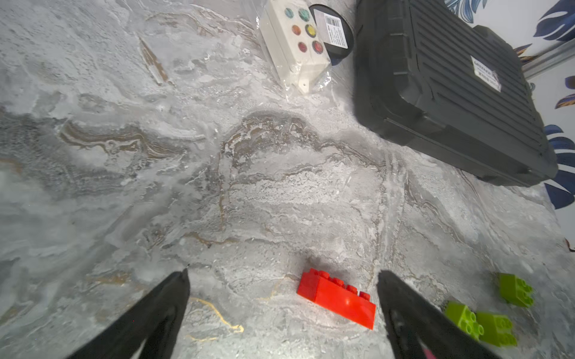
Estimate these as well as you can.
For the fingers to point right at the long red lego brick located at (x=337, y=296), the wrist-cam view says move down.
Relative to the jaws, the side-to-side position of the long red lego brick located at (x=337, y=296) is 4.6 cm to the right.
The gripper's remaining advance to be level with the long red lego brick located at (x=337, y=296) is 4.5 cm.
